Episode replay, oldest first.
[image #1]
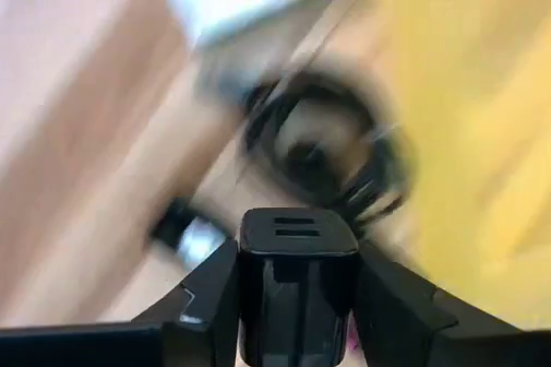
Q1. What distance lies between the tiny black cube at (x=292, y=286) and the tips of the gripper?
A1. 24 mm.

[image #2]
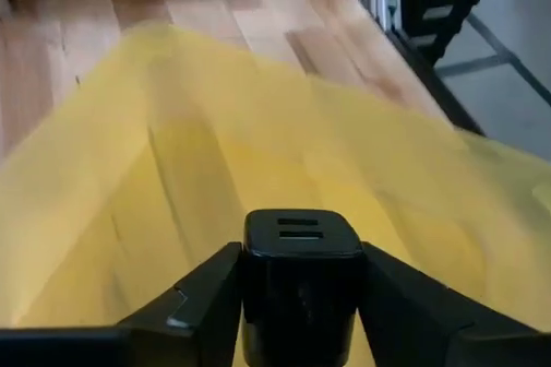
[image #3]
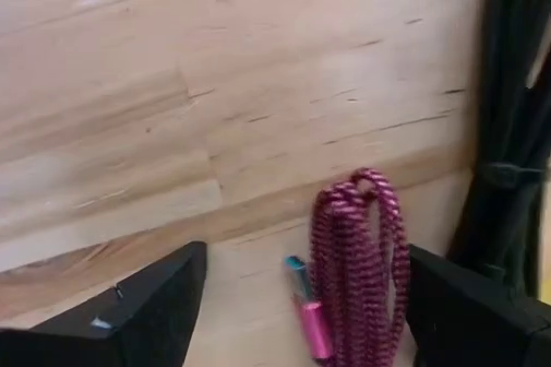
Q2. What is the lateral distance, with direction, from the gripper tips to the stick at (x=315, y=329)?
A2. Right 4 mm.

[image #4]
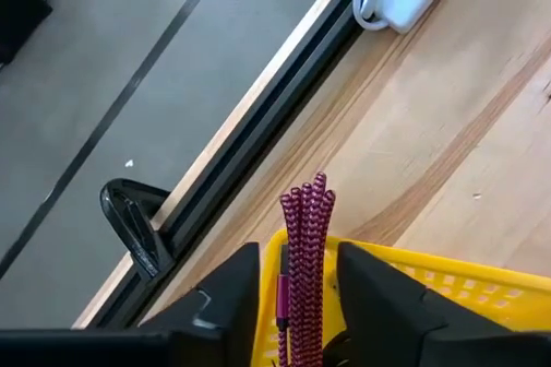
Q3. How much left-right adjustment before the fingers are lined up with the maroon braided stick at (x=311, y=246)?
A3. Right 2 mm.

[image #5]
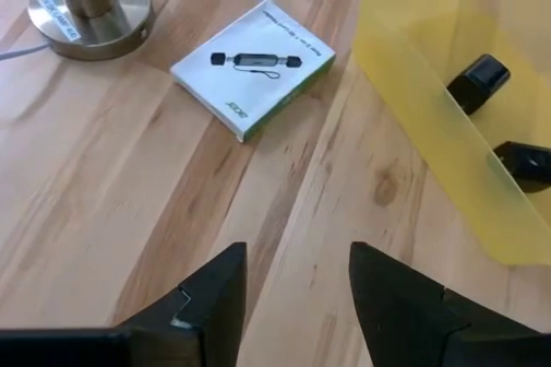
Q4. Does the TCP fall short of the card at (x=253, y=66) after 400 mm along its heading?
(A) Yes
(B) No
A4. (B)

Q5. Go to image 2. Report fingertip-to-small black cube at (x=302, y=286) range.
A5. 22 mm.

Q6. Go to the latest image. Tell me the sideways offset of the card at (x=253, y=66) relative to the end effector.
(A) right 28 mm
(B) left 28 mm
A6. (B)

